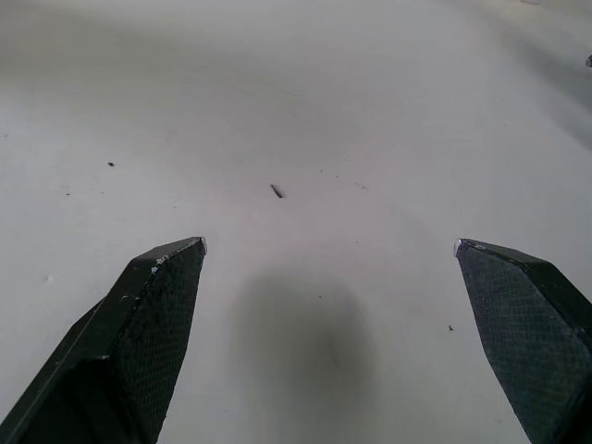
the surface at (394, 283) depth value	12.5 cm
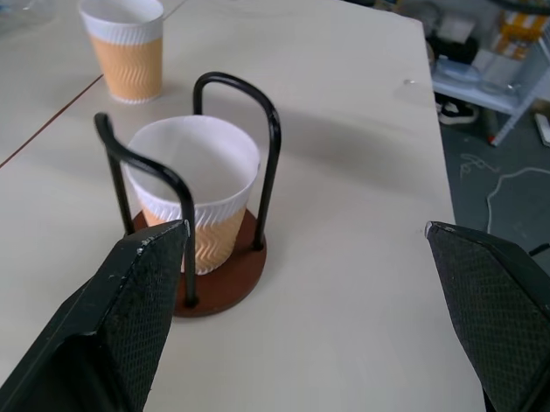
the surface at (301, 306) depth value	23.8 cm
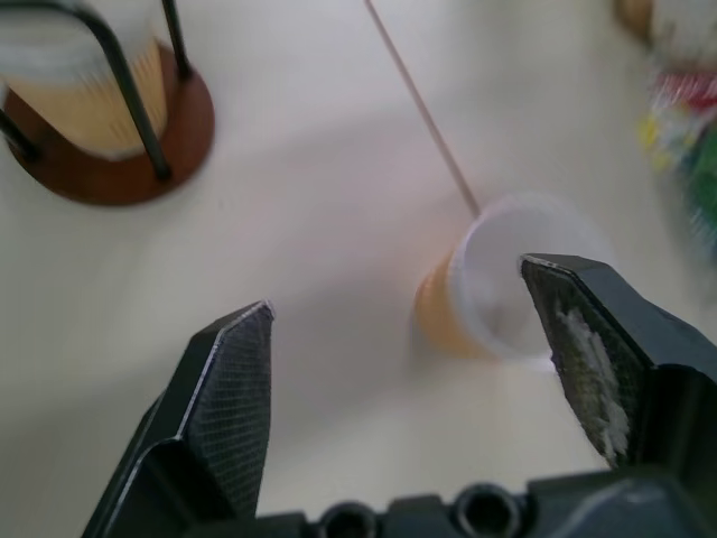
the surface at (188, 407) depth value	6.6 cm
